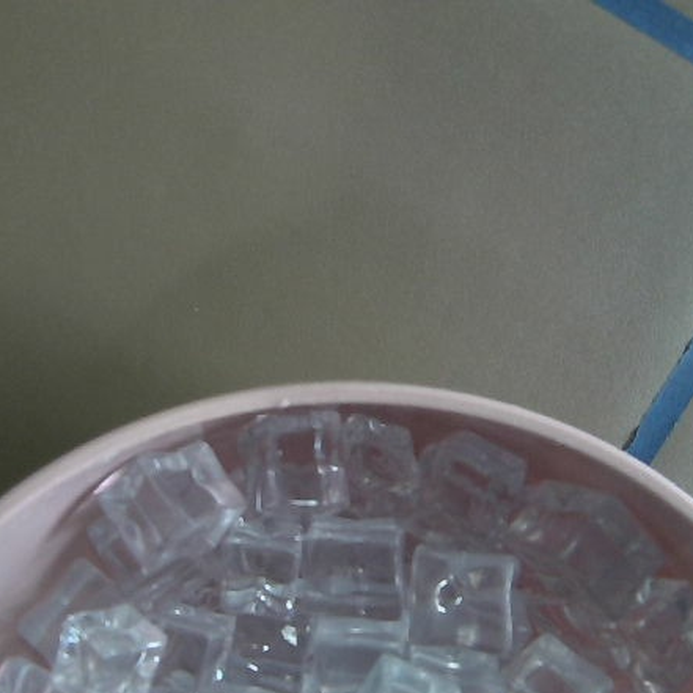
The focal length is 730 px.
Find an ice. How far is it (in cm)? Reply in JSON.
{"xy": [352, 558], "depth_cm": 17.5}
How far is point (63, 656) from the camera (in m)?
0.172
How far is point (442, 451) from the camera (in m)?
0.180
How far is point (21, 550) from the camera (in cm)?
16.6
